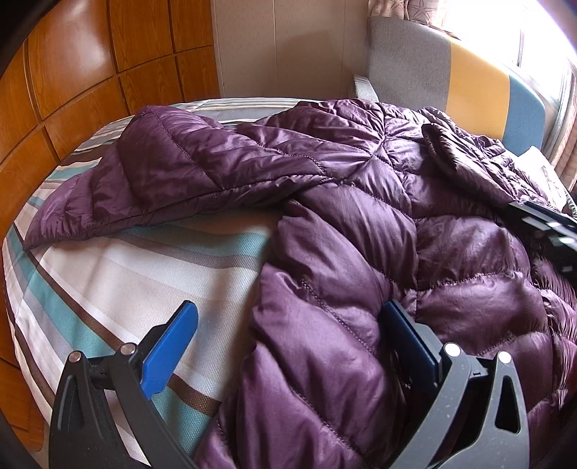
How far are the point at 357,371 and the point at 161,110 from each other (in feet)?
0.830

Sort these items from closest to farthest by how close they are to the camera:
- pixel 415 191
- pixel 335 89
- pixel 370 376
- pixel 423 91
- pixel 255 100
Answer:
pixel 370 376 < pixel 415 191 < pixel 255 100 < pixel 423 91 < pixel 335 89

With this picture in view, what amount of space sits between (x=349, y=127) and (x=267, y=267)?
0.495ft

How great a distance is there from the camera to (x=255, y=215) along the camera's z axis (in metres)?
0.143

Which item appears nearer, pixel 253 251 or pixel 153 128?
pixel 253 251

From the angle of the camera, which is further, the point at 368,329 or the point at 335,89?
the point at 335,89

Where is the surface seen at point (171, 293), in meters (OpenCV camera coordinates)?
(-0.070, 0.031, 0.118)

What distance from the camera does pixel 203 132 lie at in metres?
0.151

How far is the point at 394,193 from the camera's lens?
0.133 meters

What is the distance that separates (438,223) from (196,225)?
0.165 meters

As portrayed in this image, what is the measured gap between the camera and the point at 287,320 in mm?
80

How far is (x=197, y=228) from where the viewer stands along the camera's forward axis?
0.146 meters

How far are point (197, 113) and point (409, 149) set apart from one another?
1.108 feet

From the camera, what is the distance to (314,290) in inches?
3.67

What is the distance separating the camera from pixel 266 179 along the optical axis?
0.136 metres

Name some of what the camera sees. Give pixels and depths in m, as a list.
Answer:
- purple jacket (360,216): 0.117 m
- sleeve (151,180): 0.140 m

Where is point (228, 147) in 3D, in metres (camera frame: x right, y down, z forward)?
(-0.042, -0.068, 0.146)

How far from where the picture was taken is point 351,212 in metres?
0.118
